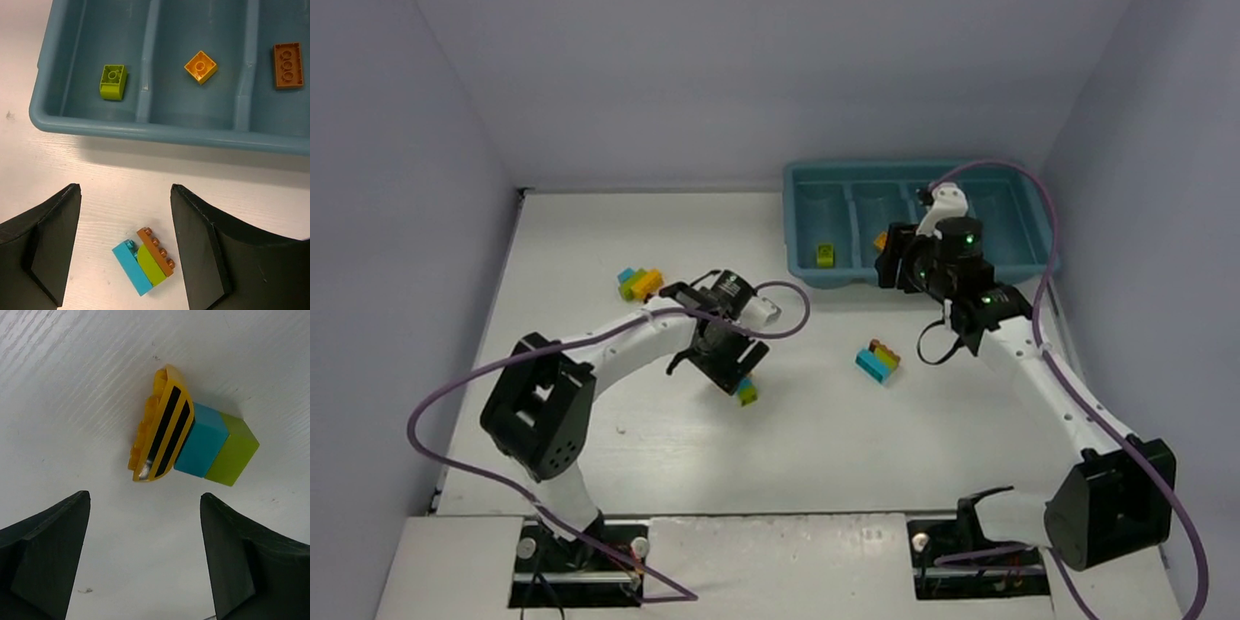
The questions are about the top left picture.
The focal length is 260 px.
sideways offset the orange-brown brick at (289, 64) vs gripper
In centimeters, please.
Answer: 22.2 cm to the right
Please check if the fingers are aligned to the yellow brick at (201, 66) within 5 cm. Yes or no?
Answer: no
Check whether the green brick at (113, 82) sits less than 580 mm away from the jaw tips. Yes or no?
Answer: yes
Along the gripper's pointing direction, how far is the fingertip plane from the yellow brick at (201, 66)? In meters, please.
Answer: ~0.247 m
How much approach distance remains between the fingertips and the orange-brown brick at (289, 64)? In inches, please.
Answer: ~9.3 in
